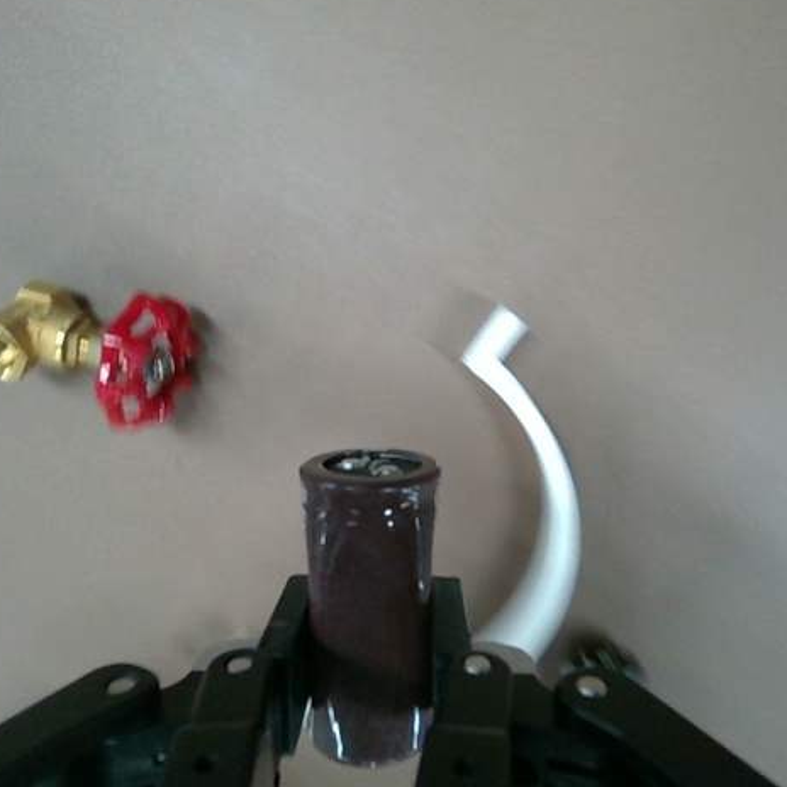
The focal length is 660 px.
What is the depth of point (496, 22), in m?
0.248
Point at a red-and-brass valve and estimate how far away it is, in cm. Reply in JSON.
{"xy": [143, 351], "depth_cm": 22.8}
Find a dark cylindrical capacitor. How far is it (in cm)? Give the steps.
Pixel: (368, 499)
Edge pixels: (311, 607), (426, 607)
Size in the image = 426 - 311 = 115 px
Actual size: about 2.4 cm
Depth = focal length * actual size / size in the image = 660 * 2.4 / 115 = 13.8 cm
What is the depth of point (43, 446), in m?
0.276
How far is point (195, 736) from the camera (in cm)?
9.2
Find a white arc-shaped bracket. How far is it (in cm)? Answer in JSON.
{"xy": [528, 623], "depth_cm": 26.2}
